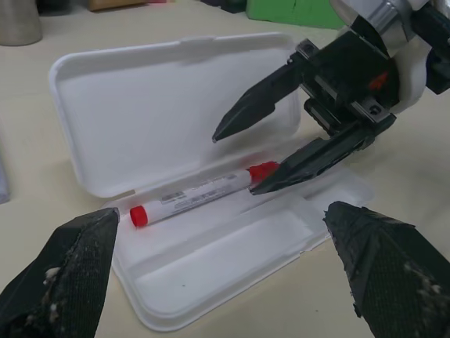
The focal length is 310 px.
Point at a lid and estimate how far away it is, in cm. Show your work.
Pixel: (141, 110)
Edge pixels: (169, 42), (186, 173)
Size in the image = √((186 − 169)² + (173 − 42)²) = 132 px
True size ≈ 9.0 cm
Depth = focal length × true size / size in the image = 310 × 9.0 / 132 = 21.1 cm
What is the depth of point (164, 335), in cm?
15.8
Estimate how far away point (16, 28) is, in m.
0.381
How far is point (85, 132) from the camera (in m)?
0.189
